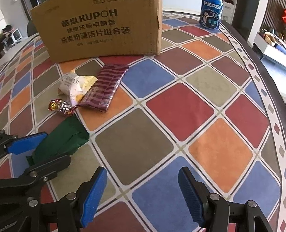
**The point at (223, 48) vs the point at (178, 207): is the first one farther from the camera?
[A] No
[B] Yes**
B

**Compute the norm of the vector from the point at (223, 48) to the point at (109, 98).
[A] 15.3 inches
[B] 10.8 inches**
B

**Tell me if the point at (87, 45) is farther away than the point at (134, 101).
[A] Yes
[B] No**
A

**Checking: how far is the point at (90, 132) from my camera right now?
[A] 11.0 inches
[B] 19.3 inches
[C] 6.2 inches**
C

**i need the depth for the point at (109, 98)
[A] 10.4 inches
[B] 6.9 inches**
B

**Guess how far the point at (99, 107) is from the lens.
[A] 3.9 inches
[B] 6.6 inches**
B

